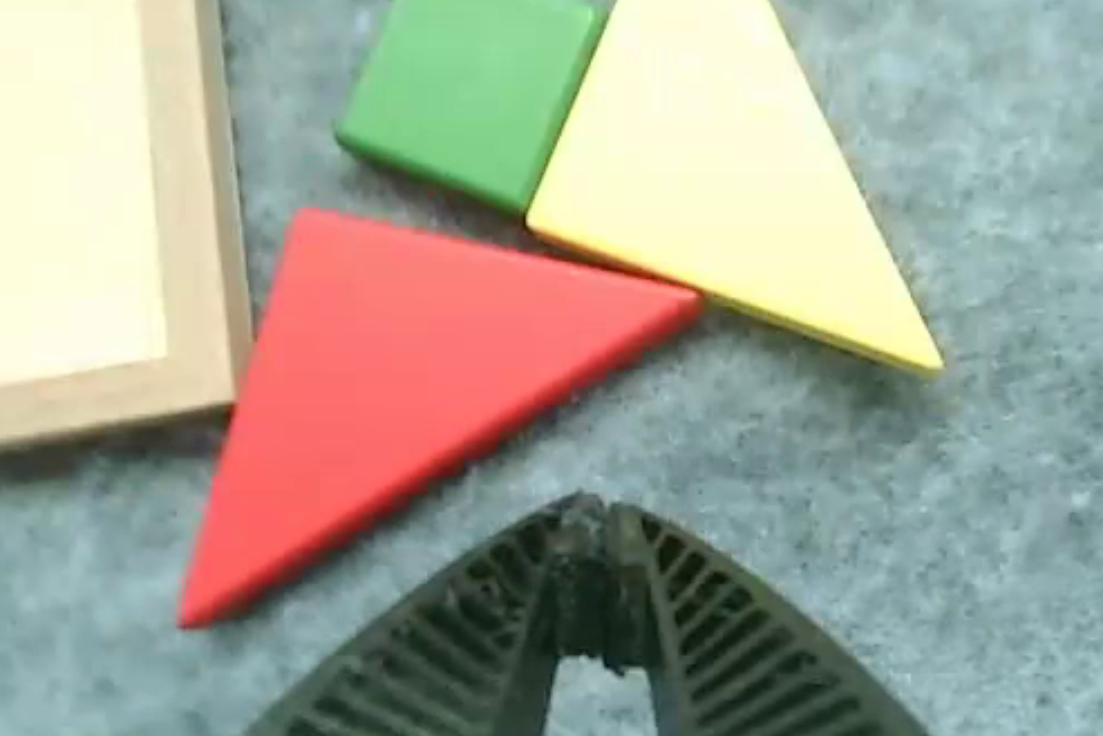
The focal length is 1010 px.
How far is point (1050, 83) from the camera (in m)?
0.163
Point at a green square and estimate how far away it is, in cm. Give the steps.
Pixel: (459, 99)
Opposite edges: (379, 41), (565, 118)
Apparent size = √((565 - 379)² + (118 - 41)²) = 201 px
Actual size ≈ 3.3 cm
Distance from the camera = focal length · actual size / apparent size = 1010 · 3.3 / 201 = 16.6 cm
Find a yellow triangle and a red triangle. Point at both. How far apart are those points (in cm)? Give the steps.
Yellow triangle: at (699, 175), depth ≈ 15.7 cm
Red triangle: at (410, 345), depth ≈ 15.8 cm
Difference in the image plane ≈ 5.2 cm
Depth difference = 15.8 - 15.7 = 0.1 cm
Total distance = √(difference in the image plane² + depth difference²) = √(5.2² + 0.1²) = 5.2 cm
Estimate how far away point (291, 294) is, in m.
0.162
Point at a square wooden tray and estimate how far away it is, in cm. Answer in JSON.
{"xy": [88, 300], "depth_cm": 16.9}
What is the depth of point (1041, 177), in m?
0.161
